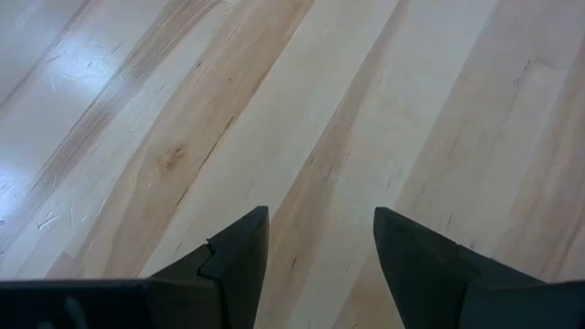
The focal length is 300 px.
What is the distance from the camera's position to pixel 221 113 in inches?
6.30

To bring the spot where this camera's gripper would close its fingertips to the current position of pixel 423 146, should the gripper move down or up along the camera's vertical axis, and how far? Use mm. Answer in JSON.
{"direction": "up", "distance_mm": 29}

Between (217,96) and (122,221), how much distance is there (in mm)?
82

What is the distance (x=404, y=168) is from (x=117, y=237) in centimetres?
14.6

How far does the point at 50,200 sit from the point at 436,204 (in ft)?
0.652

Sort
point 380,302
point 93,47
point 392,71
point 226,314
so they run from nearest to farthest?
point 226,314 < point 380,302 < point 392,71 < point 93,47

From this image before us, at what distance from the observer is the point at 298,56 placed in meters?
0.163

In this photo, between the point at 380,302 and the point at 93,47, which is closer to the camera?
the point at 380,302

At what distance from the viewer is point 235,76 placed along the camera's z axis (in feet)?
0.541

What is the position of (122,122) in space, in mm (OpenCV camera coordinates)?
(-98, -25, 166)

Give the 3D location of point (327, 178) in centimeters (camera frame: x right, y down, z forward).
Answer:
(1.6, 0.6, 14.3)

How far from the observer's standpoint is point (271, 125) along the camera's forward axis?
0.507 ft

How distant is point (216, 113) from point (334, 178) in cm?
7.3

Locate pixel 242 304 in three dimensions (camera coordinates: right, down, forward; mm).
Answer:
(-13, 34, 74)

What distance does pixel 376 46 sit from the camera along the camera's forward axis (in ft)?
0.521

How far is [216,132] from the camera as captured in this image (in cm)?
15.8

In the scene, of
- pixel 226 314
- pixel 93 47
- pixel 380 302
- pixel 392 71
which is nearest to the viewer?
pixel 226 314

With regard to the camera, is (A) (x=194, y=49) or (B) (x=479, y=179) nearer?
(B) (x=479, y=179)

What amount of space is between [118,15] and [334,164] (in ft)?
0.558

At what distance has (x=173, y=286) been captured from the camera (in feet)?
0.134

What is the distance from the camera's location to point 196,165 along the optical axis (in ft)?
0.505

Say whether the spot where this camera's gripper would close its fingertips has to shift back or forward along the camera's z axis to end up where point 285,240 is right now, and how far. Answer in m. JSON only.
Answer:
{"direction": "forward", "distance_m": 0.029}

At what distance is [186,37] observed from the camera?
0.176 m

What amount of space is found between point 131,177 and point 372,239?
0.127 m

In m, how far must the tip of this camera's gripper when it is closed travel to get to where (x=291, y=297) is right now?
0.046

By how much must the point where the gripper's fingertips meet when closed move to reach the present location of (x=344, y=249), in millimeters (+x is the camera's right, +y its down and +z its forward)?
(12, 18, 25)

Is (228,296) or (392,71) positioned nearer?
(228,296)
